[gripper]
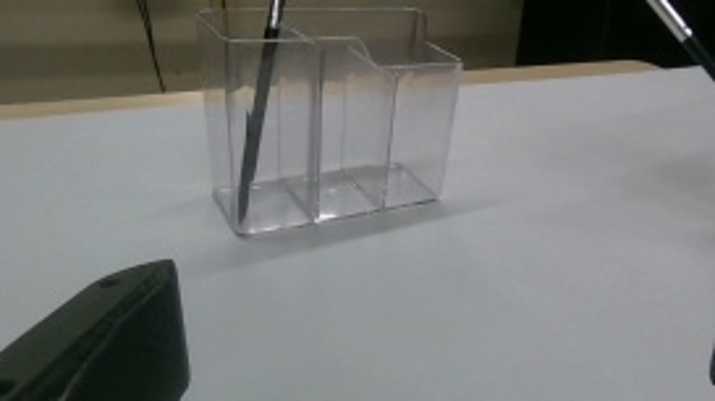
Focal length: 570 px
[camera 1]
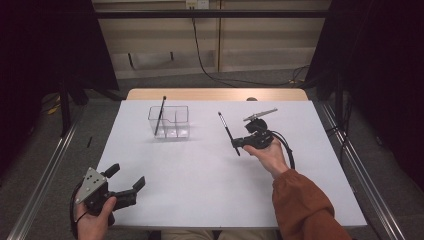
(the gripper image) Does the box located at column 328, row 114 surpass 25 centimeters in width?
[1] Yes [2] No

2

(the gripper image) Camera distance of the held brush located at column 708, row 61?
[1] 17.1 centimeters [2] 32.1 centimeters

2

